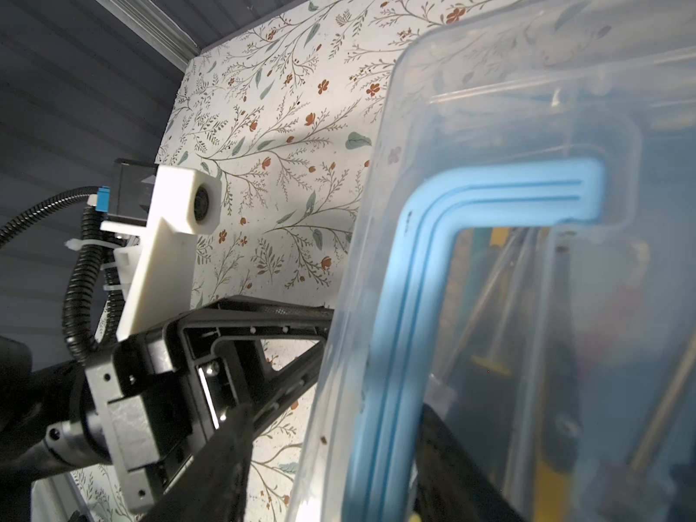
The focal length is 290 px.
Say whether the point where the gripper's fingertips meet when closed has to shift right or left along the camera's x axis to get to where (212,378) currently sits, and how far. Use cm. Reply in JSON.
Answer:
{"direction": "left", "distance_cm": 5.6}

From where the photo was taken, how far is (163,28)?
546mm

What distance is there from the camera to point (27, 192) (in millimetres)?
436

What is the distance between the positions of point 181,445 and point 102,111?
2.062 ft

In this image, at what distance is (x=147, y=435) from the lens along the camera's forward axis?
11.3 cm

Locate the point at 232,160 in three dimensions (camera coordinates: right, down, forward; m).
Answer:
(-0.163, -0.133, 0.402)

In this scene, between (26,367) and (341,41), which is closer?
(26,367)

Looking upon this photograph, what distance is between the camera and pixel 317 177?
31.0 cm

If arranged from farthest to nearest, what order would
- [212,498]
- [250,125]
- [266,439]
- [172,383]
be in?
[250,125] > [266,439] > [172,383] > [212,498]

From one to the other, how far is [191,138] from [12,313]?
387mm

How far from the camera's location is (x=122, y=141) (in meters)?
0.534

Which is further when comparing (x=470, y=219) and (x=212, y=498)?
(x=470, y=219)

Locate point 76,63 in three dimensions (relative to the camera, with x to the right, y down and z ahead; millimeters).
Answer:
(-467, -318, 469)

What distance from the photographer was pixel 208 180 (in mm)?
154

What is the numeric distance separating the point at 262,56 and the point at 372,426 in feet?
1.616

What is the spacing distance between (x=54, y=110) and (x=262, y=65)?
361mm

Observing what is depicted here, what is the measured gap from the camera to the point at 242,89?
1.422ft

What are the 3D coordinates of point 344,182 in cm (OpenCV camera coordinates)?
(-0.5, -7.4, 29.0)

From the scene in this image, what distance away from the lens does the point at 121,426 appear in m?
0.113

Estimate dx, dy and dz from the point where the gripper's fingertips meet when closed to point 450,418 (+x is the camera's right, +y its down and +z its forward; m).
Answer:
(0.059, 0.028, 0.062)

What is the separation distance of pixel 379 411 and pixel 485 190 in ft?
0.231

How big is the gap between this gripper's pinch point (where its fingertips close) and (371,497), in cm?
2.2

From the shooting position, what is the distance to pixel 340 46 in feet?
1.117

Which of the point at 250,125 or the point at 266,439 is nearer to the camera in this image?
the point at 266,439

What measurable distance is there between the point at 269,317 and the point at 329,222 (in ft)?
0.518

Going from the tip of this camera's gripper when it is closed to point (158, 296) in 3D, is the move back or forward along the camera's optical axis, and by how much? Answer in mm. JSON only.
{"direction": "forward", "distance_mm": 53}

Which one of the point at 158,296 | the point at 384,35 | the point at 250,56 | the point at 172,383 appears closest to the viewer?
the point at 172,383
